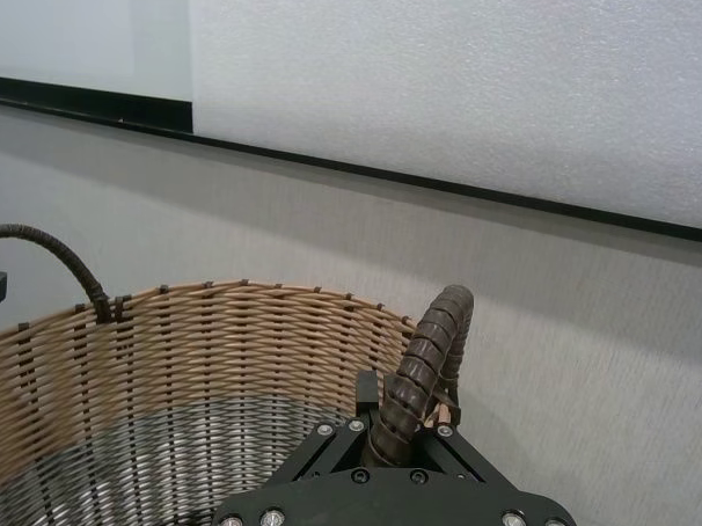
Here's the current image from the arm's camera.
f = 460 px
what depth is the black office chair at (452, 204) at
not in this picture
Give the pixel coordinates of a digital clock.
digital clock not found
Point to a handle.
(430, 349)
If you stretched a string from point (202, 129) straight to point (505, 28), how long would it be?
459mm
